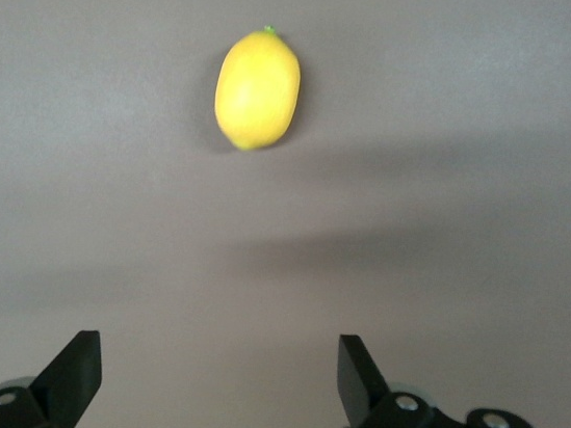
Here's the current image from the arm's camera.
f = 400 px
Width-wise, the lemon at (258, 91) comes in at 5.8 cm.
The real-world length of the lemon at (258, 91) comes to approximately 9.2 cm.
